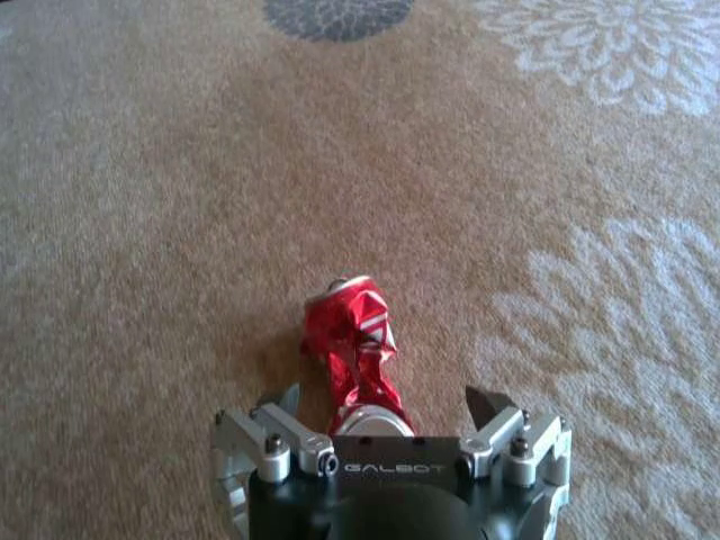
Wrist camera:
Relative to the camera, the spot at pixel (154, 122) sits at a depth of 430 mm.
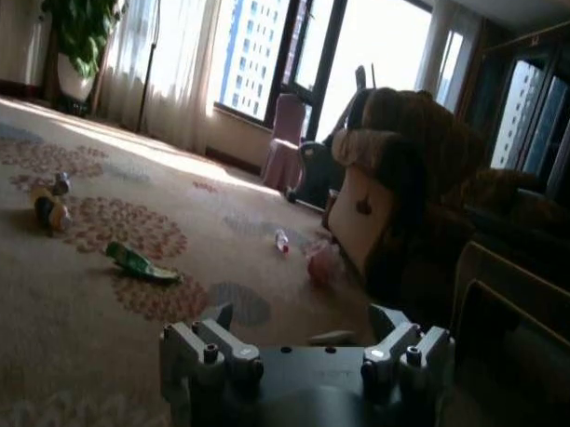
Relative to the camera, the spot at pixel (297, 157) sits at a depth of 3502 mm.
